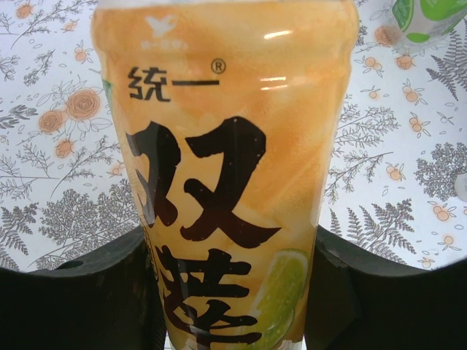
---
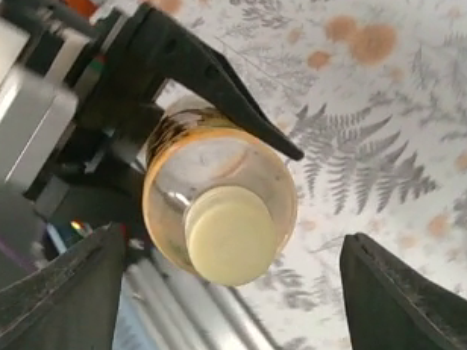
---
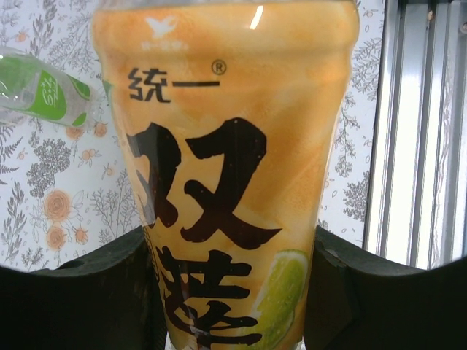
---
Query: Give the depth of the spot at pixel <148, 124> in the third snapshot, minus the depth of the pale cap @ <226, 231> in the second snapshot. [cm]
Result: -13.2 centimetres.
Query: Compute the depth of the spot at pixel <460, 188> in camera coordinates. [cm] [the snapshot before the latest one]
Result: 48.1 centimetres.
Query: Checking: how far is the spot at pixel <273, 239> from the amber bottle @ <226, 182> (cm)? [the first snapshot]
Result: 2.3 centimetres.
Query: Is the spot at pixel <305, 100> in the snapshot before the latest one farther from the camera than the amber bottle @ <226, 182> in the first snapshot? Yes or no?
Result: Yes.
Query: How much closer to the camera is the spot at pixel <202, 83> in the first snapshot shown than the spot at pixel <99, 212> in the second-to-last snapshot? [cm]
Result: 21.9 centimetres.
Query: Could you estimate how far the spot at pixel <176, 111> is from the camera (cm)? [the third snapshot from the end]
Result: 6.4 centimetres.
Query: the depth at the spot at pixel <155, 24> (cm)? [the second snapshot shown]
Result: 24.7 centimetres.
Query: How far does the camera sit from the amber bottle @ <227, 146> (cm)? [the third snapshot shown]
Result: 6.2 centimetres.
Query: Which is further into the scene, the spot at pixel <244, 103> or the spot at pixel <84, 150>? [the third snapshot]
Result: The spot at pixel <84, 150>.
